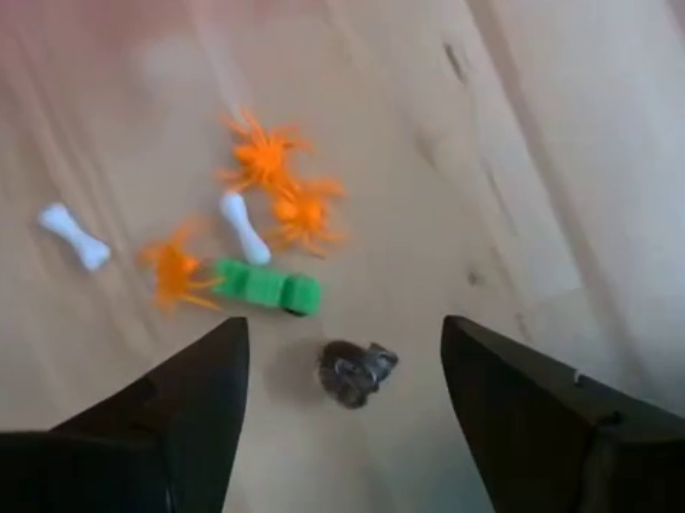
[INFO] the point at (54, 178) observed depth: 142 millimeters
[INFO] true distance the point at (543, 217) to the point at (84, 70): 155 millimeters
[INFO] farthest of the point at (543, 217) and the point at (240, 374): the point at (543, 217)
[INFO] point-to-point distance the point at (54, 178)–the point at (240, 374): 99 millimeters
[INFO] depth at the point at (52, 248): 142 millimeters
[INFO] real distance the point at (52, 248) to the point at (269, 181): 73 millimeters
[INFO] the point at (269, 181) z distance from camera: 145 millimeters
[INFO] estimated depth of the point at (84, 70): 142 millimeters
